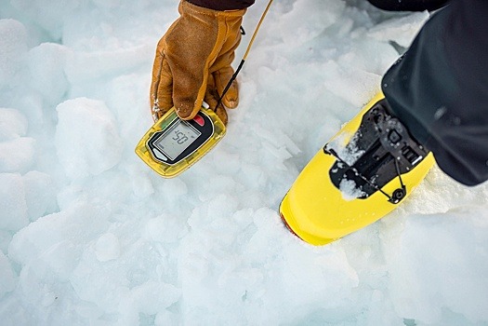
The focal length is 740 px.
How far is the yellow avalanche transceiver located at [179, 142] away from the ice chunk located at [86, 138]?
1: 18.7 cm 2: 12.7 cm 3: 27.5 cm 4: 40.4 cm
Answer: 2
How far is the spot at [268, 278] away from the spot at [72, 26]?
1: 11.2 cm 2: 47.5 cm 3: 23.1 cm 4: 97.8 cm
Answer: 2
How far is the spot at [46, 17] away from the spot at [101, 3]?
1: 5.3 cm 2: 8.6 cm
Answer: 2
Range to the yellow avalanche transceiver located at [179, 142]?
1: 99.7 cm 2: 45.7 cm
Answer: 1
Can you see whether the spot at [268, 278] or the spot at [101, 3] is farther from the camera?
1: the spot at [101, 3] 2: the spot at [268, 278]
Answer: 1
